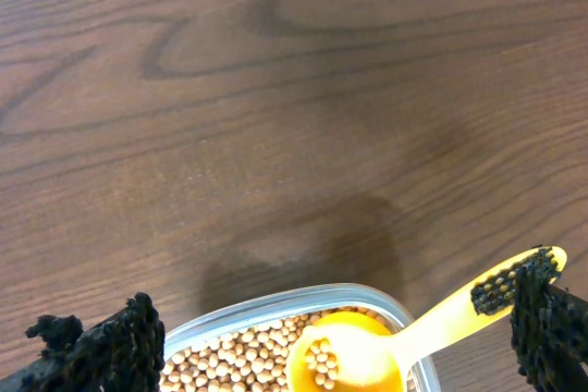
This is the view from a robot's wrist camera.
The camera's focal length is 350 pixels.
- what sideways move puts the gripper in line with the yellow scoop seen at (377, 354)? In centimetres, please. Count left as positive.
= -2.7
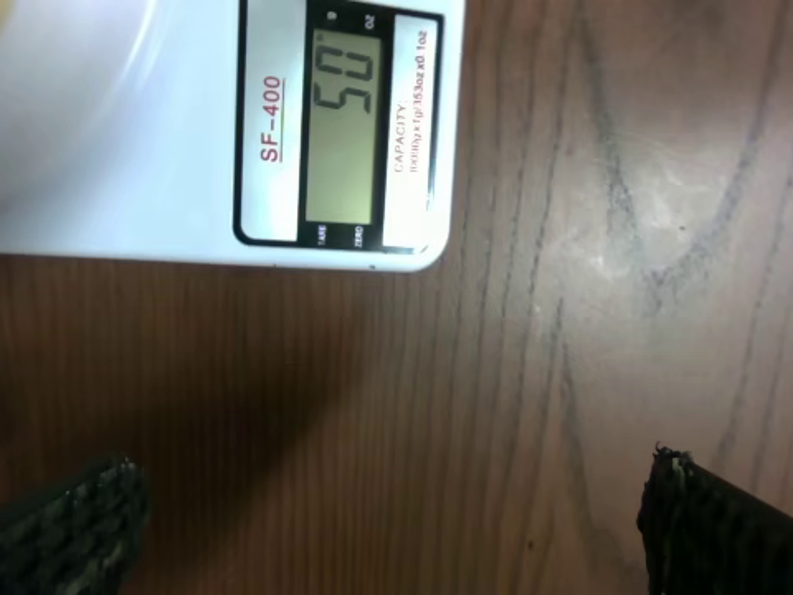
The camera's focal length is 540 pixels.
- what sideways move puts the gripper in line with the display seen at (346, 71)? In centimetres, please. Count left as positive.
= 1.4
